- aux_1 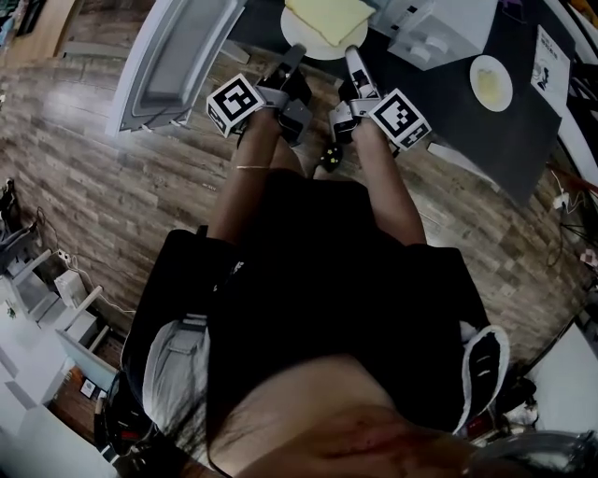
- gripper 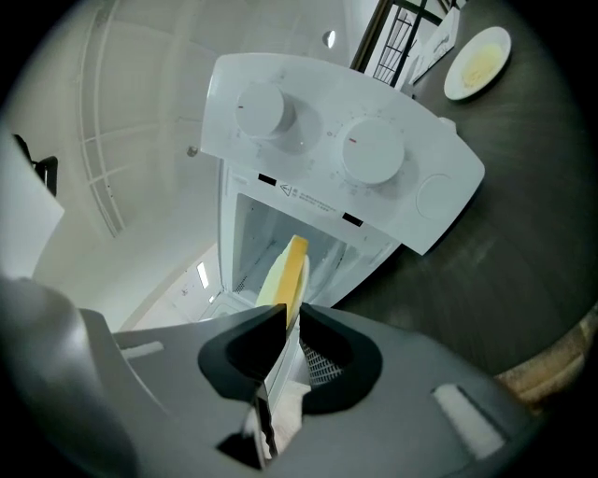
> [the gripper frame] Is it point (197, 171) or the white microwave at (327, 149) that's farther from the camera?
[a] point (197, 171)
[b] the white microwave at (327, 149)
[a] point (197, 171)
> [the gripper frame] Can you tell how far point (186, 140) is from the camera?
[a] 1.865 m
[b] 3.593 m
[a] 1.865 m
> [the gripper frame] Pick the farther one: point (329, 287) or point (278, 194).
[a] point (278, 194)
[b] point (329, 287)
[b] point (329, 287)
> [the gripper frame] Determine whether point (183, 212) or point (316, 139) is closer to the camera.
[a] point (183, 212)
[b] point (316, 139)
[b] point (316, 139)
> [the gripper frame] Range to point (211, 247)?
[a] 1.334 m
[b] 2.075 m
[b] 2.075 m
